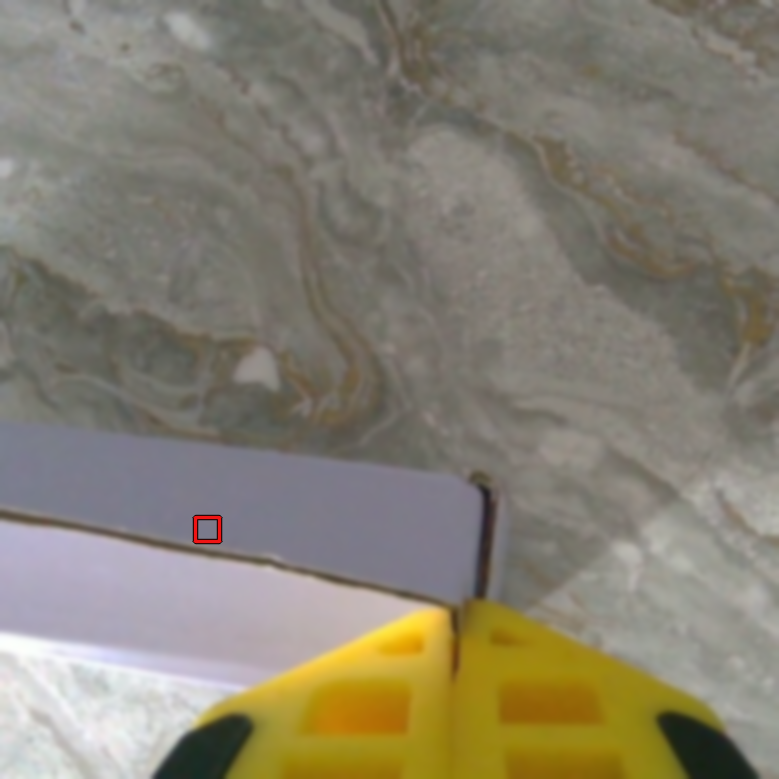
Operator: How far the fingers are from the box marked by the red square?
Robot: roughly 39 mm
